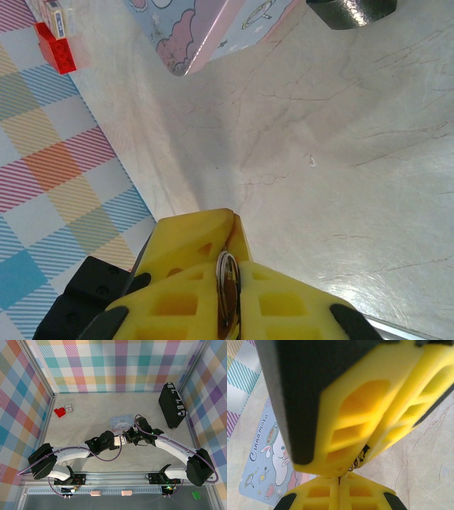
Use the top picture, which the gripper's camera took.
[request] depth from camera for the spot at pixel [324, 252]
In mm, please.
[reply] 261
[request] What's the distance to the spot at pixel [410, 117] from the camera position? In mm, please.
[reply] 152
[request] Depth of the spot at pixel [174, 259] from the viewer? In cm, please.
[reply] 10.1
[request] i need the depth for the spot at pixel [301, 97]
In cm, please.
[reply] 19.6
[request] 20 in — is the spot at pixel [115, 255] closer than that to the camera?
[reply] Nope.
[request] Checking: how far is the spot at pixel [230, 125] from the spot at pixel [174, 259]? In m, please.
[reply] 0.189
